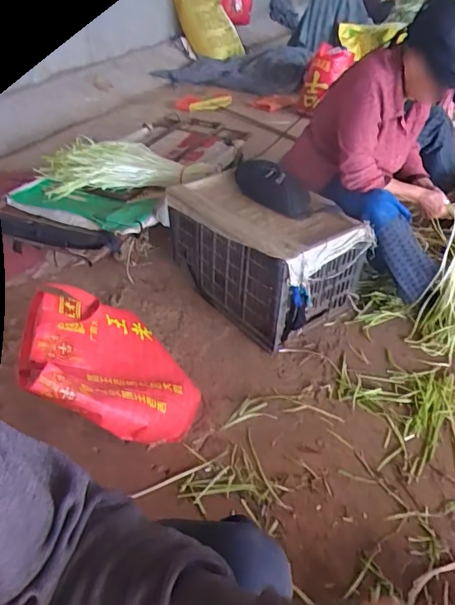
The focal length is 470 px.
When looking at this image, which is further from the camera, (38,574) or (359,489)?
(359,489)

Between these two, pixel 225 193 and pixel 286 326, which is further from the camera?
pixel 225 193

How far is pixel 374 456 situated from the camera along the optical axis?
1.043 meters

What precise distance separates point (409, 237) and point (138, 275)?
0.841 m

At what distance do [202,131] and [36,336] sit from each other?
145.9 cm

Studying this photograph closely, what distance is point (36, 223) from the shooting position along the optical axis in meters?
1.478

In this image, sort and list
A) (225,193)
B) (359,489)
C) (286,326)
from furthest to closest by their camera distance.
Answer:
(225,193)
(286,326)
(359,489)

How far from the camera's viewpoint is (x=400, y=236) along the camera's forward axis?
1350mm

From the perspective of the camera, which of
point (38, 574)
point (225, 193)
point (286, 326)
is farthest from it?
point (225, 193)

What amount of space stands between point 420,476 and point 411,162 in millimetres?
1004

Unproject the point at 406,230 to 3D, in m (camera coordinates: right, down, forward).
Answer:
(0.514, -0.206, 1.363)

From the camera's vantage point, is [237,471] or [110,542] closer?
[110,542]

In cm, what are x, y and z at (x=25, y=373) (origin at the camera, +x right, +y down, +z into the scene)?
(-39.2, 13.8, 91.9)

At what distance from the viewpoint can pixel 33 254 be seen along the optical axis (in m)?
1.542

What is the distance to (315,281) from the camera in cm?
121.8

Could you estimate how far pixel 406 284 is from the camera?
140.6cm

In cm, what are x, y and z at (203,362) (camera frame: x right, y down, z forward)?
(-6.2, 15.8, 124.9)

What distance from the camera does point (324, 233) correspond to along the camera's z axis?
1.250 meters

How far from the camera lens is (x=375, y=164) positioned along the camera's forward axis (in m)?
1.400

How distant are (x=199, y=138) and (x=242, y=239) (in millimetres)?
1077

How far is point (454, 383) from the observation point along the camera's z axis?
123.5 centimetres

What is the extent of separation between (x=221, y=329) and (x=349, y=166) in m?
0.600

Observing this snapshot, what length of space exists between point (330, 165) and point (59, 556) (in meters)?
1.367
